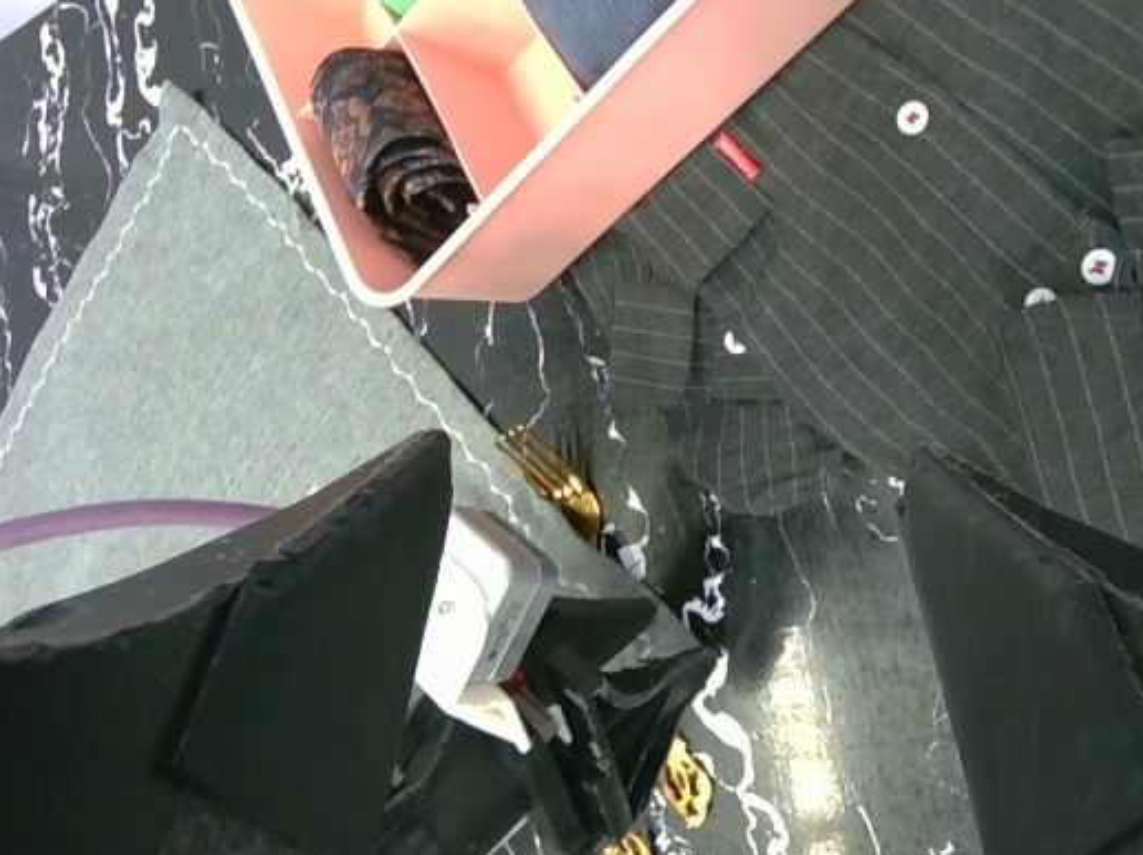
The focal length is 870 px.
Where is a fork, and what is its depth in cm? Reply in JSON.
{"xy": [551, 478], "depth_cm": 43.4}
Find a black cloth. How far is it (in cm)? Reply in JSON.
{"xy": [1117, 60], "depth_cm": 27.7}
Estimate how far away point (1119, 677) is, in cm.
7.5
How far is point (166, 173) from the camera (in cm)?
56.9
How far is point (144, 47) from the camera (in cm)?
57.9
